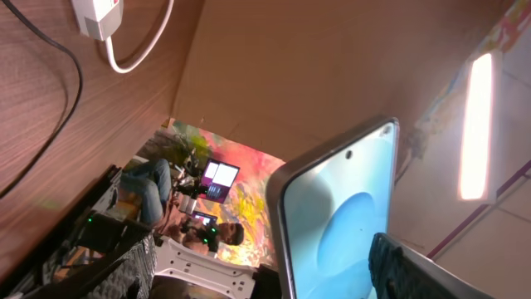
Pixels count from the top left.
In the end effector's own frame, reaching the white adapter at (98, 12) takes a move of 179 mm left, 79 mm up and 249 mm forward.
The fingertips would draw level with the phone at (328, 192) after a forward move of 12 mm.
Aligning the claw with the phone at (328, 192) in the gripper's frame takes 24 mm right and 14 mm up.
